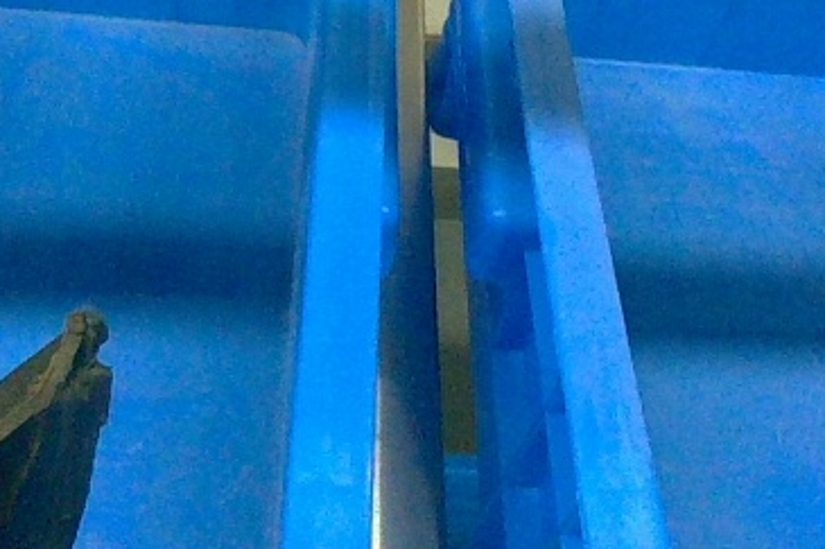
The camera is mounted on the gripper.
**Question:** What is the fingertip distance to the deep bright-blue plastic crate at x=769, y=68? Reply in plain English.
**Answer:** Distance is 42.3 centimeters.

